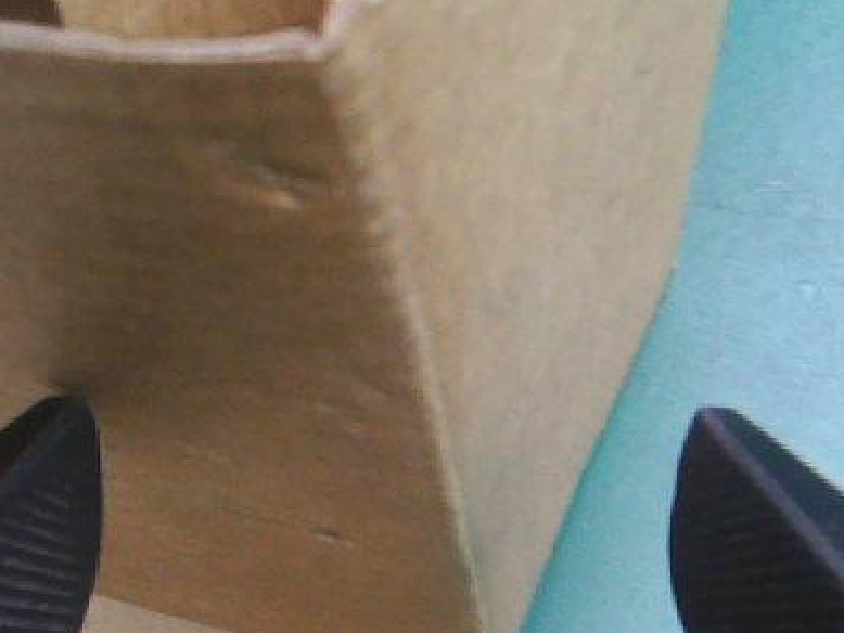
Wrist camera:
<question>the 3d offset from hand to the box seen at 205,248 in hand frame
Answer in centimeters. Positive means right and up and forward.</question>
<answer>-1.5, 3.9, -2.3</answer>
